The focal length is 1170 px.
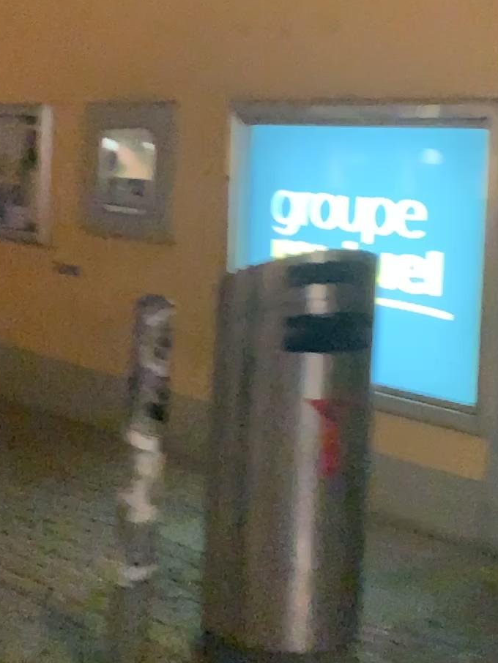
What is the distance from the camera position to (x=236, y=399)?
11.6 feet

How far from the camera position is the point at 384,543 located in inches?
186

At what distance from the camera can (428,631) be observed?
393 centimetres

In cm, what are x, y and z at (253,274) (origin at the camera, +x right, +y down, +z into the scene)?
(1, -17, 345)

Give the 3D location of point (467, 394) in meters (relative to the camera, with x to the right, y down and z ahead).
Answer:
(0.88, 0.25, 4.77)

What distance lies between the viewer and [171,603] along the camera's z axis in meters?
3.94

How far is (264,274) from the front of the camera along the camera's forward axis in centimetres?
341

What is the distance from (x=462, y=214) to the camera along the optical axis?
4.70 meters

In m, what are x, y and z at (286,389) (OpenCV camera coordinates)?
(0.11, 0.16, 3.41)

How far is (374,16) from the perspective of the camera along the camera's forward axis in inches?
190

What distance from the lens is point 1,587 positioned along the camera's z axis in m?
4.22

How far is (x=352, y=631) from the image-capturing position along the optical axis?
3817 mm
